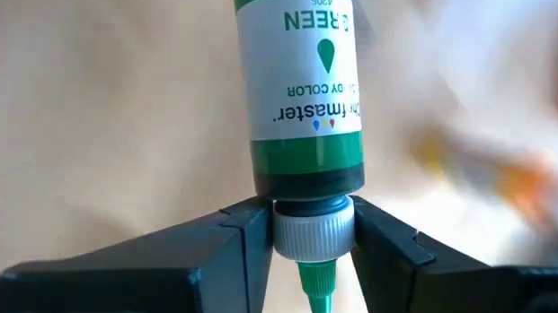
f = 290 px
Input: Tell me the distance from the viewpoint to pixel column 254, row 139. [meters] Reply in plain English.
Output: The z-distance from the camera to pixel column 254, row 139 is 0.089 meters.
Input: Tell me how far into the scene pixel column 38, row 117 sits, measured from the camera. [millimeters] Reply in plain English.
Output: In camera coordinates, pixel column 38, row 117 has a depth of 125 millimeters.
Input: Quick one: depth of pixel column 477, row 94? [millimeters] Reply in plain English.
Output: The distance from the camera to pixel column 477, row 94 is 232 millimeters.
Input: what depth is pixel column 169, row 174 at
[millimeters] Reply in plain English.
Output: Seen from the camera, pixel column 169, row 174 lies at a depth of 156 millimeters.
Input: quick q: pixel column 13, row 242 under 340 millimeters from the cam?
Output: yes
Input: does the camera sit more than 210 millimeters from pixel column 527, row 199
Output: yes
